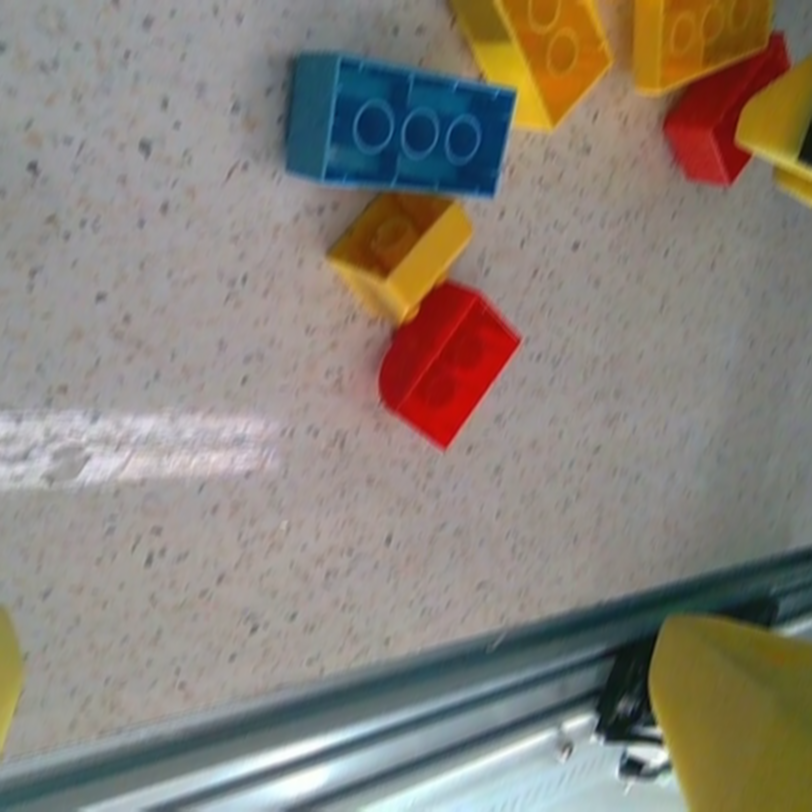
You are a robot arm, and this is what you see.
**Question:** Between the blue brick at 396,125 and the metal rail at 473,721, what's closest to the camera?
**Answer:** blue brick

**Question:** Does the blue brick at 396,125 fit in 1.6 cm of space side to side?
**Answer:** No

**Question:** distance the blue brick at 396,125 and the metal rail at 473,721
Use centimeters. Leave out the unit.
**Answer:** 32

